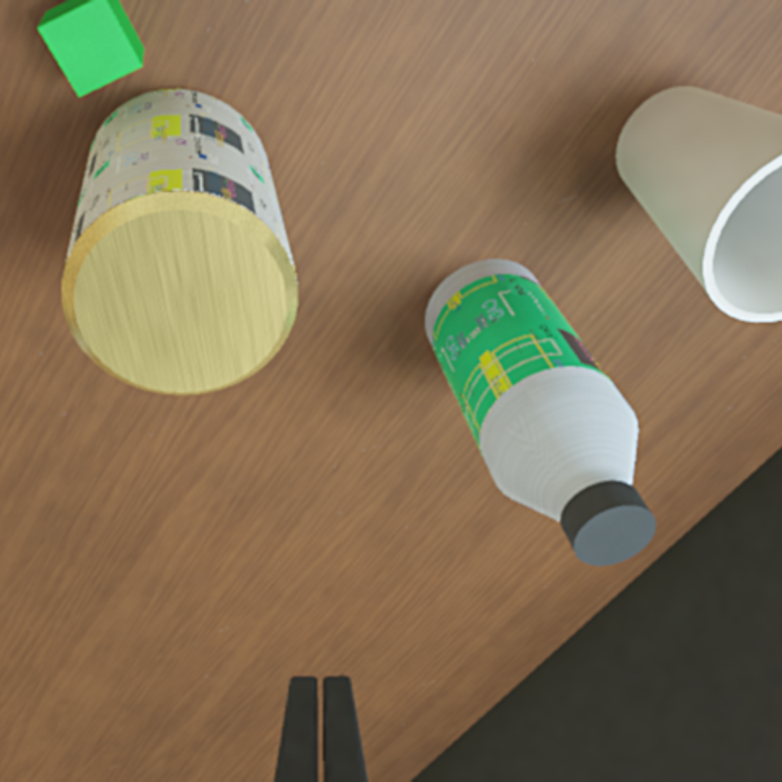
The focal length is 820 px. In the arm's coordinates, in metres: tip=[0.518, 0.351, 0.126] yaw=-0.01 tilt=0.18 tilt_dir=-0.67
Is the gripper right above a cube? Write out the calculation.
Cube: pixel (92, 41)
Spot straight below the gripper: (245, 241)
Gap right in the image ≈ -0.045 m
Gap up in the image ≈ 0.039 m
Image right, in the arm's axes = (cos(yaw), sin(yaw)) = (cos(-0.01), sin(-0.01)) = (1.000, -0.010)
Image up, in the arm's axes = (-sin(yaw), cos(yaw)) = (0.010, 1.000)
Move = gap right × image right + gap up × image up = -0.045 × (1.000, -0.010) + 0.039 × (0.010, 1.000) = (-0.045, 0.039) m
New position = tip + move = (0.518, 0.351) + (-0.045, 0.039) = (0.473, 0.390) m
Length of the move = √((-0.045)² + 0.039²) = 0.060 m
Lined up (within 0.02 m)? 0.060 ≥ 0.02, so no
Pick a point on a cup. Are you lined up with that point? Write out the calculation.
Cup: pixel (771, 227)
Spot straight below the gripper: (245, 241)
Gap right in the image ≈ 0.219 m
Gap up in the image ≈ -0.036 m
Image right, in the arm's axes = (cos(yaw), sin(yaw)) = (cos(-0.01), sin(-0.01)) = (1.000, -0.010)
Image up, in the arm's axes = (-sin(yaw), cos(yaw)) = (0.010, 1.000)
Move = gap right × image right + gap up × image up = 0.219 × (1.000, -0.010) + (-0.036) × (0.010, 1.000) = (0.219, -0.038) m
New position = tip + move = (0.518, 0.351) + (0.219, -0.038) = (0.737, 0.313) m
Length of the move = √(0.219² + (-0.038)²) = 0.222 m
Lined up (within 0.02 m)? 0.222 ≥ 0.02, so no
